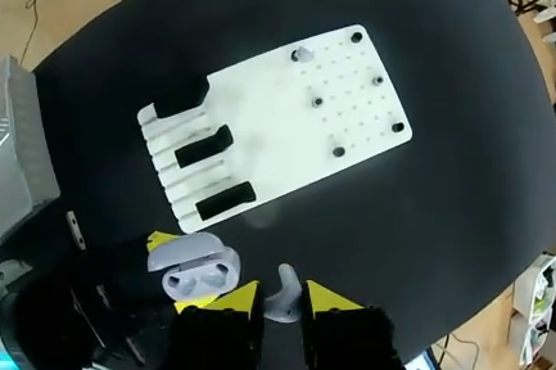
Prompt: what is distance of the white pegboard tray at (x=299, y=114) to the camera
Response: 29.3 cm

